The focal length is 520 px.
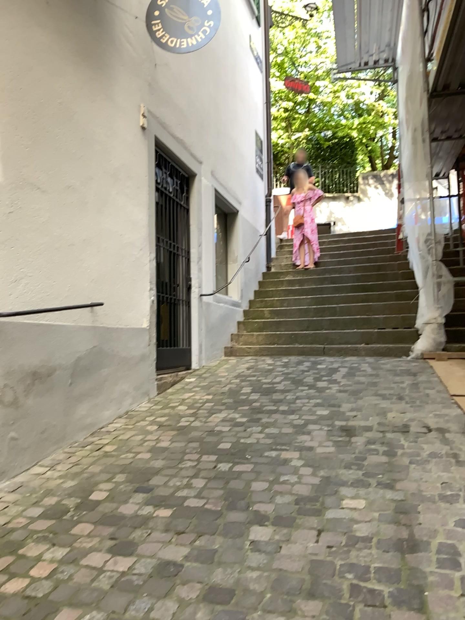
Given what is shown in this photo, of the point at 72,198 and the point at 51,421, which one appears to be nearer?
the point at 51,421

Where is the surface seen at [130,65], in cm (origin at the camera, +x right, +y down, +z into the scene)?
(-83, -196, 419)

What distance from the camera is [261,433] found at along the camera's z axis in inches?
125

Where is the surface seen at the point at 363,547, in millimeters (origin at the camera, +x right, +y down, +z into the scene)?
(458, 844, 1829)

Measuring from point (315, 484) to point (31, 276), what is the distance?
74.7 inches

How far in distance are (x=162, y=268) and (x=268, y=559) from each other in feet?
11.5

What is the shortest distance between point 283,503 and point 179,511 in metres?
0.44

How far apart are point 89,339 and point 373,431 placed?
1.92 meters

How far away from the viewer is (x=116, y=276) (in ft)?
12.7

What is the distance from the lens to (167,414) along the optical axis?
12.3ft

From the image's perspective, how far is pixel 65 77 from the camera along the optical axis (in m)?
3.31

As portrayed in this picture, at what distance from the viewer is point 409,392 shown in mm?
3941

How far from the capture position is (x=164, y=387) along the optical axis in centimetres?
481

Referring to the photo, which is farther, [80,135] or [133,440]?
[80,135]

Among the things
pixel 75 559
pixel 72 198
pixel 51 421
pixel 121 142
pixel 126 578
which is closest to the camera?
pixel 126 578

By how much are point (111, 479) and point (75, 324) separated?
1139 mm

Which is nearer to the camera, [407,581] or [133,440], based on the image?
[407,581]

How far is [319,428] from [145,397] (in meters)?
1.60

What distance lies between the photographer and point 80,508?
2.29m

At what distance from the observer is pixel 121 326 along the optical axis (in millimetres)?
3926

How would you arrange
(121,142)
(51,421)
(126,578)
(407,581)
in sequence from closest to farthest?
(407,581), (126,578), (51,421), (121,142)

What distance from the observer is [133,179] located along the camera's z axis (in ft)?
13.7

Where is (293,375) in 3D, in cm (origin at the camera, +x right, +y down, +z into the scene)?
(56, 63, 486)
